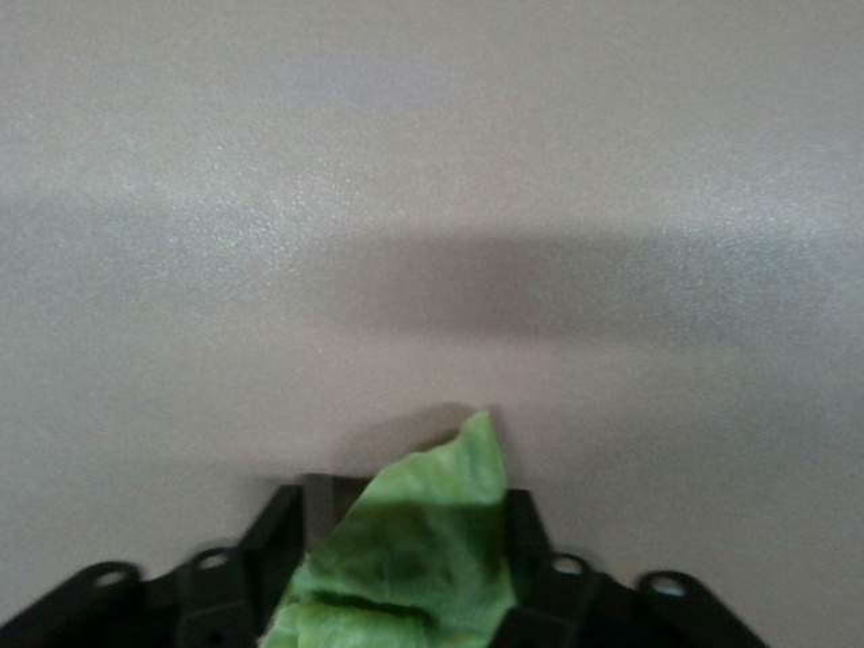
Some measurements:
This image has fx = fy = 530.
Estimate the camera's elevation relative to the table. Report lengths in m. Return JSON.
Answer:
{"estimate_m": 0.148}
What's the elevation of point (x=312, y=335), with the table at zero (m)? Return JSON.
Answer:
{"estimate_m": 0.000}
